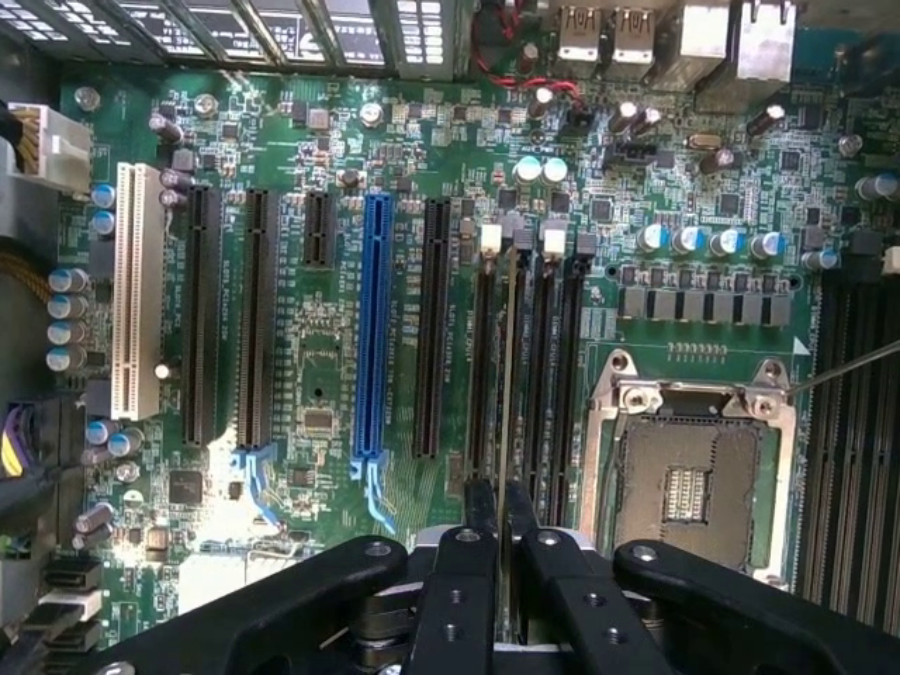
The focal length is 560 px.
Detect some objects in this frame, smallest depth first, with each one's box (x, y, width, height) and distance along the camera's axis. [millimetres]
- red wire: [471, 0, 111, 104], 170 mm
- green computer motherboard: [62, 66, 838, 578], 196 mm

